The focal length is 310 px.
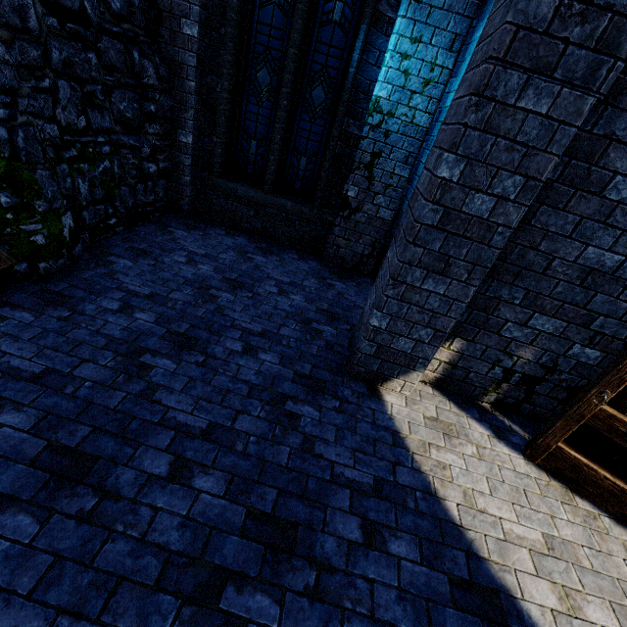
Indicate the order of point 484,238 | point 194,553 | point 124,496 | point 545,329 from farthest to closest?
point 545,329, point 484,238, point 124,496, point 194,553

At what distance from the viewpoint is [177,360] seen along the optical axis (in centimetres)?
320

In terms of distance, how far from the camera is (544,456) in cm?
322

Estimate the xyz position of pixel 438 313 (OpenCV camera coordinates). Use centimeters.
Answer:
(124, 0, 310)

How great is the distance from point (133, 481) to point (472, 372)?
3538mm

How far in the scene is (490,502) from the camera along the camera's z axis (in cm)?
281

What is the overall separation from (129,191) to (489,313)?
551cm

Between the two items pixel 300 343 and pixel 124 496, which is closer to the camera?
pixel 124 496

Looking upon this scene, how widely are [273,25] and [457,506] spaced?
6.98 meters

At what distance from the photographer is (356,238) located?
5.90 m

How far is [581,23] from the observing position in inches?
77.1

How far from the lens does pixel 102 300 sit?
363cm

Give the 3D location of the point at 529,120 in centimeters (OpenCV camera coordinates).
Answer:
(154, -137, 223)

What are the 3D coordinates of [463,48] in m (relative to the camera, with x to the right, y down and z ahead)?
(2.16, -3.80, 4.50)

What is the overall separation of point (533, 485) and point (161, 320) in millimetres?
4276

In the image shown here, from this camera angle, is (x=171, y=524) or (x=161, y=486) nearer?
(x=171, y=524)

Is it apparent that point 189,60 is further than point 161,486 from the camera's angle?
Yes

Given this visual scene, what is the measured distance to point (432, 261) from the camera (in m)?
2.85

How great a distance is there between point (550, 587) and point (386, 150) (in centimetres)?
548

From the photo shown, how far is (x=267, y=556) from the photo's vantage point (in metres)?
2.04

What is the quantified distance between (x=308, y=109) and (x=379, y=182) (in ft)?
6.09

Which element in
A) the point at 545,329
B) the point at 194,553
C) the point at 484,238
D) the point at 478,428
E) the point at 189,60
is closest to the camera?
the point at 194,553

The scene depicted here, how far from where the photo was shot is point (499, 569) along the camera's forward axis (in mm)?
2357
